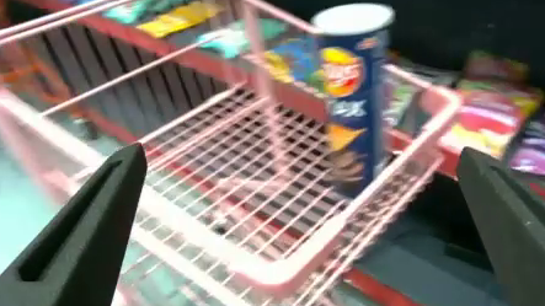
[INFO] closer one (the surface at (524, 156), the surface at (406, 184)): surface at (406, 184)
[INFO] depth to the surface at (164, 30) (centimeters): 104
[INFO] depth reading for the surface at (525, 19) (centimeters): 77
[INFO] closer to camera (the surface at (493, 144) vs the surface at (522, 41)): surface at (493, 144)
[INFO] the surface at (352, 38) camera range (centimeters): 36
